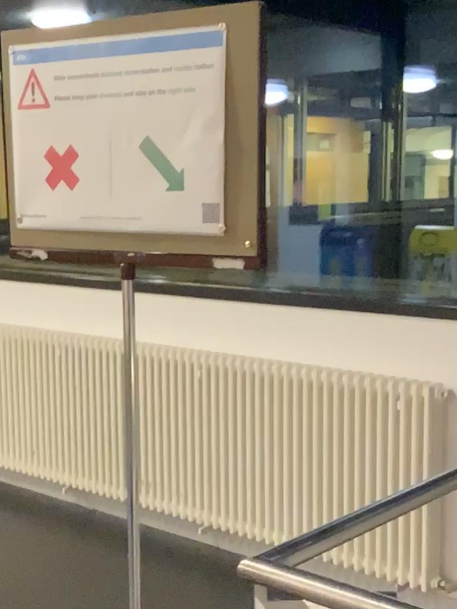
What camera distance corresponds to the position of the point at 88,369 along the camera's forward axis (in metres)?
4.63

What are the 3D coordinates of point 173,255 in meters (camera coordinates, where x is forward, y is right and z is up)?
(1.57, -0.08, 0.08)

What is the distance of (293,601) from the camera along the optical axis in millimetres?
1524

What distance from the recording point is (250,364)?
404 centimetres

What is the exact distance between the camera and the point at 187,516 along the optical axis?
432 centimetres

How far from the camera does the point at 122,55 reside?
1.56 m

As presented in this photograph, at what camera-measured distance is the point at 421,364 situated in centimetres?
367

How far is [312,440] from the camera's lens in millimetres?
3897

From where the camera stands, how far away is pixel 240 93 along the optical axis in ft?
4.79

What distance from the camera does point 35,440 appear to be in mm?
4896

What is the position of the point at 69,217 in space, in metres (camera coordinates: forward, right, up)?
(1.65, -0.26, 0.14)
